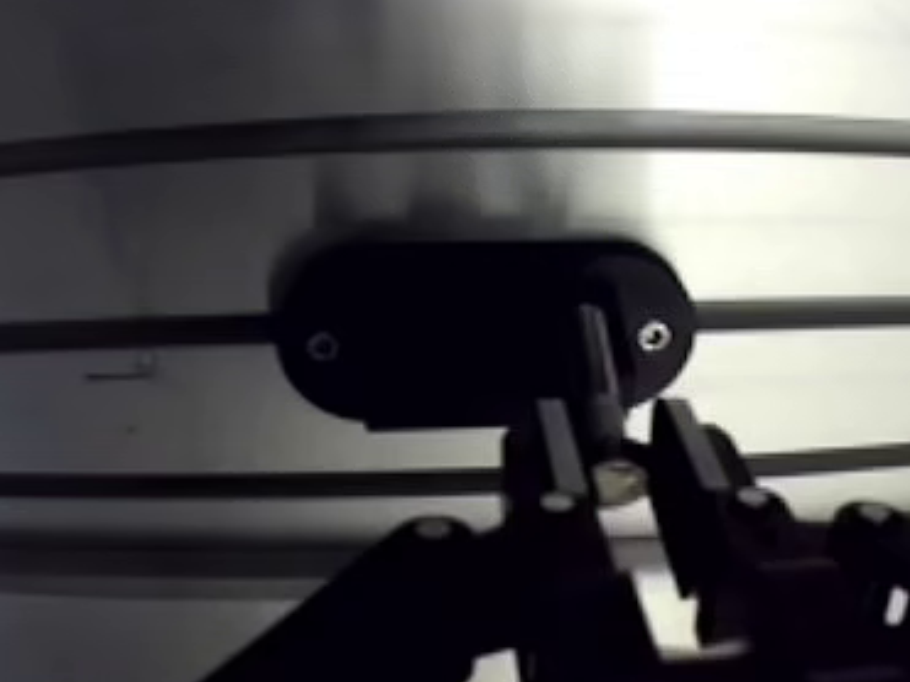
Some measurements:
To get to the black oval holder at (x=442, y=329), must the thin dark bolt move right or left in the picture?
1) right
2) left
2

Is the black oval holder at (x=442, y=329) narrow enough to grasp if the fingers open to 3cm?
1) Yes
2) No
2

